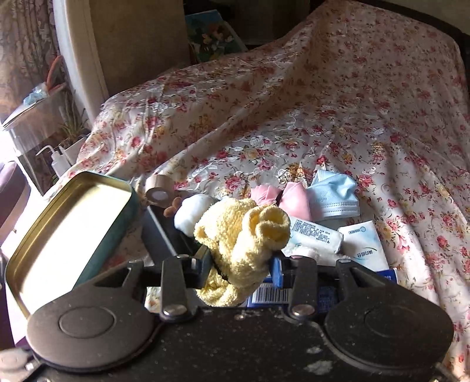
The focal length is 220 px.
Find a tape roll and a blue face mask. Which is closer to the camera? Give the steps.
Tape roll: at (159, 186), depth ~ 31.3 cm
Blue face mask: at (330, 194), depth ~ 26.2 cm
Compare the depths: 26.2 < 31.3
Closer: blue face mask
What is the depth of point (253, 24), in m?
0.910
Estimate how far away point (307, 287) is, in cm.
6.9
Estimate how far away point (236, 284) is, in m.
0.124
